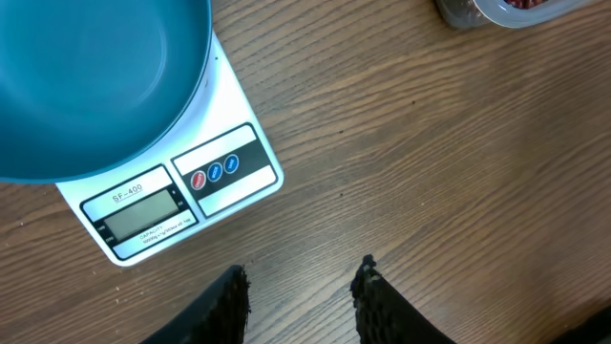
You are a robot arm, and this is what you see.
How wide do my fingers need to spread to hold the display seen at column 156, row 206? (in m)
0.020 meters
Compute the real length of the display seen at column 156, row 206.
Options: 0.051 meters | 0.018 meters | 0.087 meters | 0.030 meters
0.051 meters
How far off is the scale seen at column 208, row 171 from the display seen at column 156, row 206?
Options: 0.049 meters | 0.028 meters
0.049 meters
